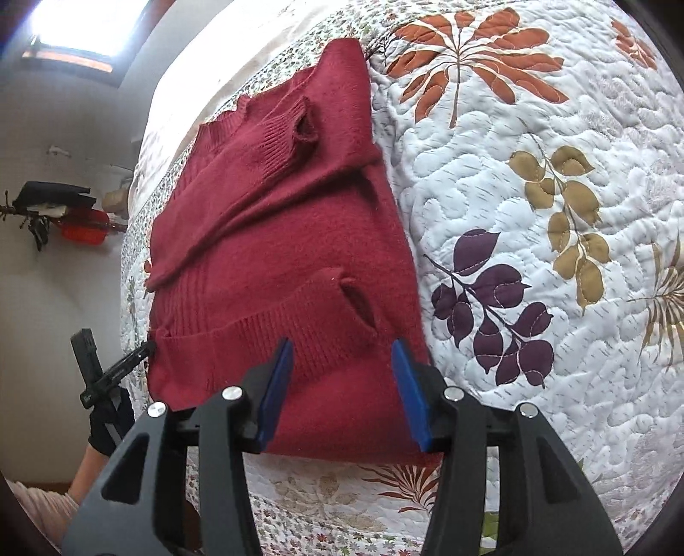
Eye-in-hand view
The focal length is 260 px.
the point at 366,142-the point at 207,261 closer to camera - the point at 366,142
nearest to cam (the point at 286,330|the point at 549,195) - the point at 549,195
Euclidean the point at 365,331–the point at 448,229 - 81 mm
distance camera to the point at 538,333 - 105 mm
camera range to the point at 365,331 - 167 mm
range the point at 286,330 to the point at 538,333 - 177 mm
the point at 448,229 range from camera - 139 mm
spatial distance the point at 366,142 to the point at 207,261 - 231 mm
